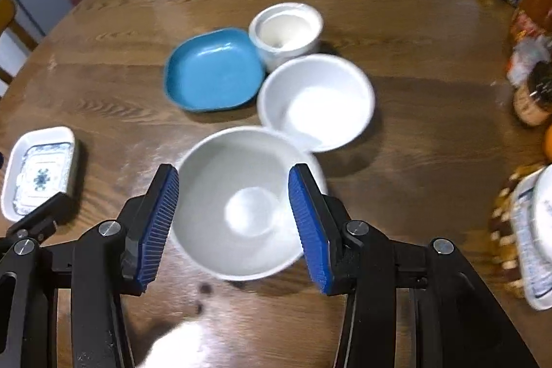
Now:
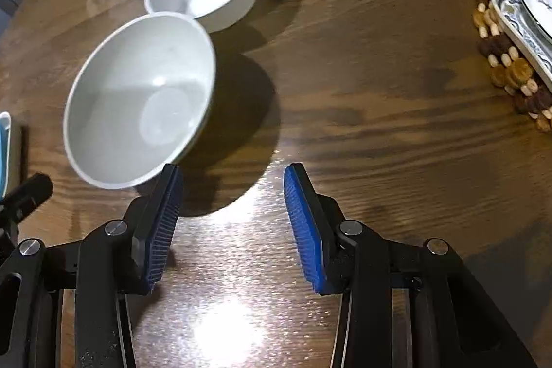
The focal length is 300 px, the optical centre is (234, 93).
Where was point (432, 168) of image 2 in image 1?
hidden
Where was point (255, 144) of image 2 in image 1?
hidden
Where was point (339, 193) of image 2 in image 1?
hidden
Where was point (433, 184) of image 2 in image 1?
hidden
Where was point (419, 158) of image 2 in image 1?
hidden
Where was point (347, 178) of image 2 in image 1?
hidden
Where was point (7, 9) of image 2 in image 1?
out of view
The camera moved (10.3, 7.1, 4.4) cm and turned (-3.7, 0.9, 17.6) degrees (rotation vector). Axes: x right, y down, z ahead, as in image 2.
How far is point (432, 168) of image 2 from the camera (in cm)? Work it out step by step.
Match in image 1: hidden, so can't triangulate
Estimated depth: about 16.0 cm
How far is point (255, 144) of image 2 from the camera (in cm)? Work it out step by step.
Match in image 1: hidden, so can't triangulate
Estimated depth: about 21.6 cm
